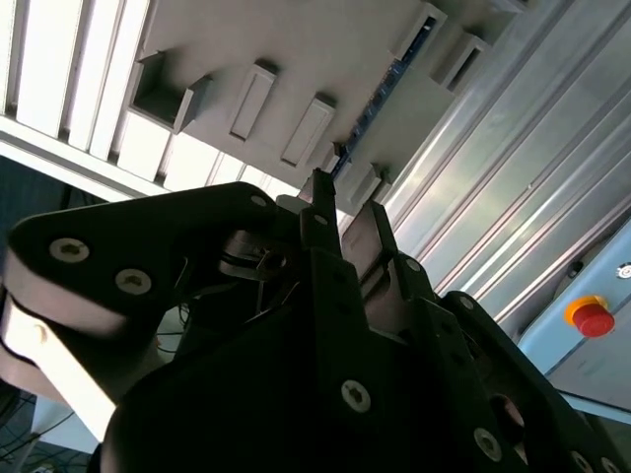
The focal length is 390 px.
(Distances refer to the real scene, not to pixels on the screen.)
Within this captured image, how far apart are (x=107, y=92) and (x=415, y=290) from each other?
0.930 feet

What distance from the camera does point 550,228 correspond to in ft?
1.129

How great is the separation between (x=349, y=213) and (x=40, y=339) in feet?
0.912

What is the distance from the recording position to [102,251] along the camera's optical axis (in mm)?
75

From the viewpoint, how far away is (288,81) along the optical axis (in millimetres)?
276

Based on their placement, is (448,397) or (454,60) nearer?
(448,397)

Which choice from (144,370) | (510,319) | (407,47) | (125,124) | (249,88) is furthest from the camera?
(510,319)

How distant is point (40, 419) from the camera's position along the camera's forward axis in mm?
1777

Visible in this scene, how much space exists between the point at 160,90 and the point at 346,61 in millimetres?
135

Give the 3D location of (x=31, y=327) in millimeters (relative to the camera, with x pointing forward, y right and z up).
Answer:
(72, -53, -18)

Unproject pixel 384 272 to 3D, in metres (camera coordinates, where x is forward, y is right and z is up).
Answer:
(0.133, 0.024, -0.013)

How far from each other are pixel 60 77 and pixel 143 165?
83 millimetres

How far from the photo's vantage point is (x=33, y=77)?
286 mm

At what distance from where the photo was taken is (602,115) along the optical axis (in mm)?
290

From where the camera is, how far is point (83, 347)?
0.228ft

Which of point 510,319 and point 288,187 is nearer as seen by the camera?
point 288,187

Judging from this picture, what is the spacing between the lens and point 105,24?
26.6 cm

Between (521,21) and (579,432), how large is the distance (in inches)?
10.40

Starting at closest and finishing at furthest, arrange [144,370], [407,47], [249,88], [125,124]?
1. [144,370]
2. [407,47]
3. [249,88]
4. [125,124]

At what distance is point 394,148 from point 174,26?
17.8cm

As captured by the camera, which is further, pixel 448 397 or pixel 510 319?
pixel 510 319

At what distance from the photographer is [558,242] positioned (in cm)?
35.2

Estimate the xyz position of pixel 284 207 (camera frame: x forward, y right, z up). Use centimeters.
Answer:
(13.1, -1.0, 0.9)
